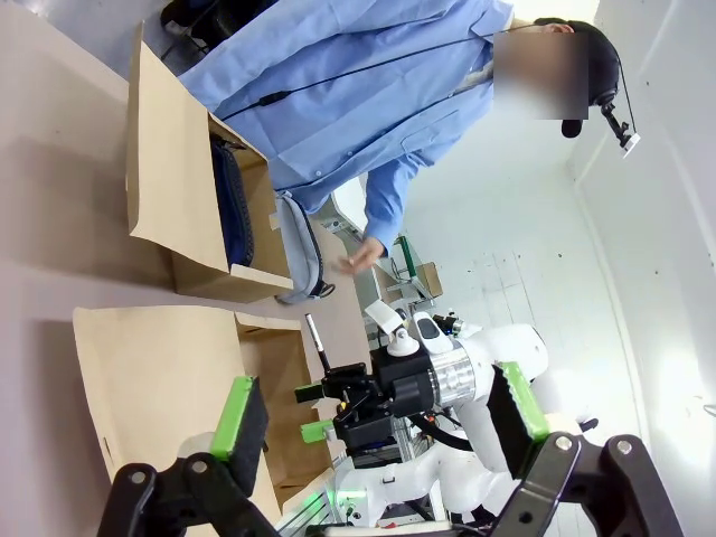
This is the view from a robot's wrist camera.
Prompt: Which sits further from the lens, the spot at column 642, row 511 or the spot at column 394, row 330?
Response: the spot at column 394, row 330

Prompt: Which sits further from the lens, the spot at column 161, row 186 or the spot at column 491, row 282?
Response: the spot at column 491, row 282

Prompt: Which sits further from the lens, the spot at column 383, row 502 or the spot at column 602, row 252?
Response: the spot at column 602, row 252

